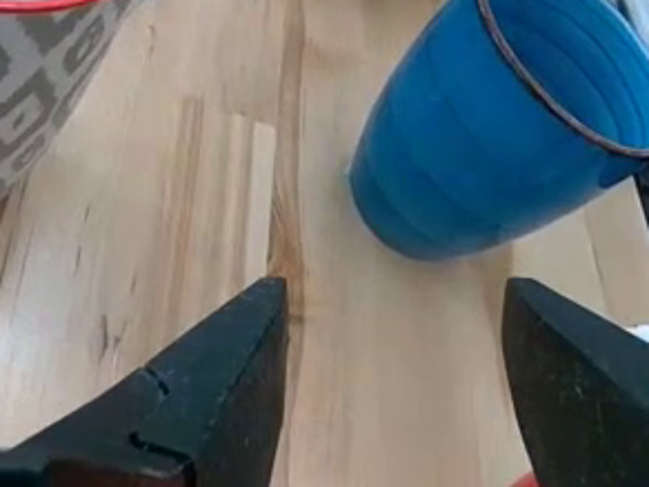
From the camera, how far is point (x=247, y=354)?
About 79 mm.

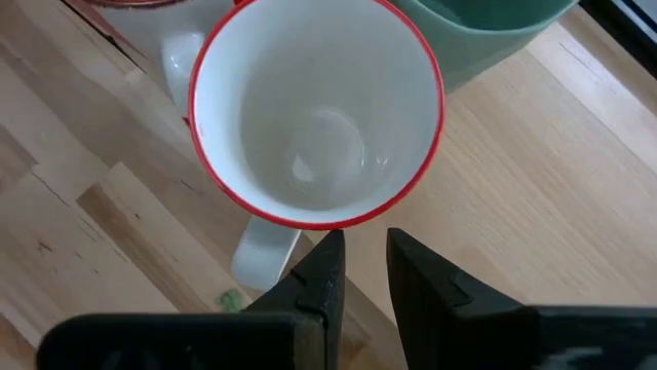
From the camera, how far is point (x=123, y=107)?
About 262 mm.

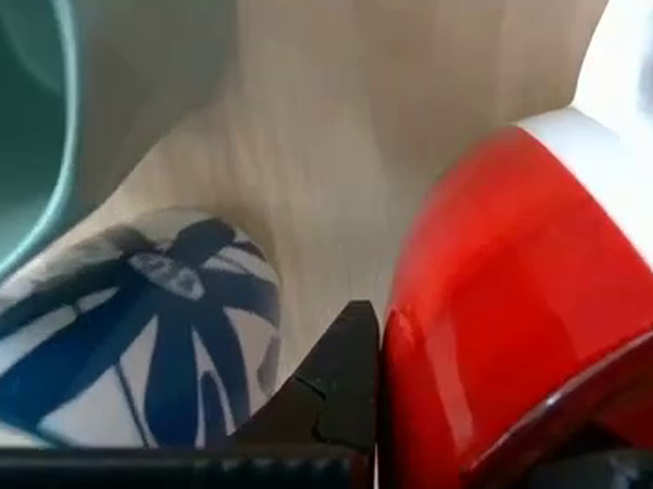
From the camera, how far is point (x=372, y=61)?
About 160 mm.

